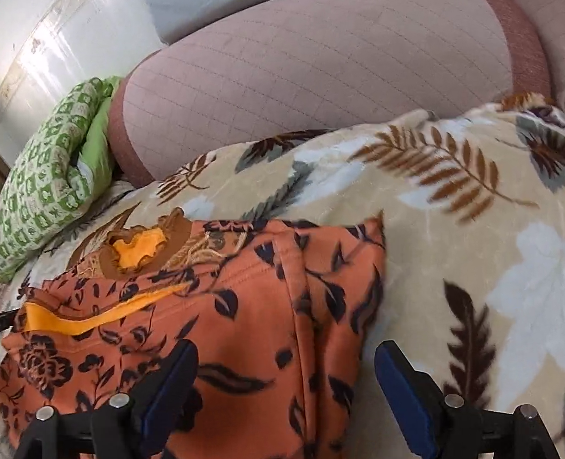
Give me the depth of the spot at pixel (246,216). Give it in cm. Somewhere near 27.4 centimetres.
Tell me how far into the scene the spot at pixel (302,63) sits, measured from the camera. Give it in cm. 35.9 centimetres or so.
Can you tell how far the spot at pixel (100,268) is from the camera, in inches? Looks like 12.1 inches.
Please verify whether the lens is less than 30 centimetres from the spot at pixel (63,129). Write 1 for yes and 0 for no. 0
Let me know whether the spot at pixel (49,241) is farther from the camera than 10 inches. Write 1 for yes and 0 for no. 1
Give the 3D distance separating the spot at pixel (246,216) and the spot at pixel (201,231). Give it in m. Best guess: 0.046 metres.
